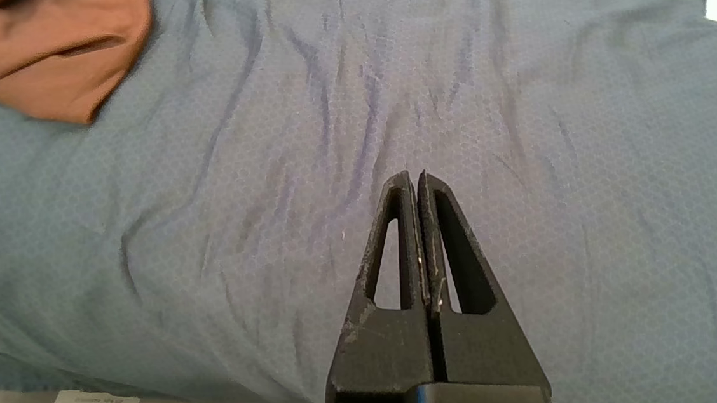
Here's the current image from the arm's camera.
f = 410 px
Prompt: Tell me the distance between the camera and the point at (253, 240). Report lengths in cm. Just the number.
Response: 27.6

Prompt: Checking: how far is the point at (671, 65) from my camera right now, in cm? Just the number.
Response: 31.2

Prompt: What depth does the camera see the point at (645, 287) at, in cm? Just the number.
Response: 24.5

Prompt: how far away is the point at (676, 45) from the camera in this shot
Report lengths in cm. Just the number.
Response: 32.3

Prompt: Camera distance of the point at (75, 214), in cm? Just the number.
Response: 29.6

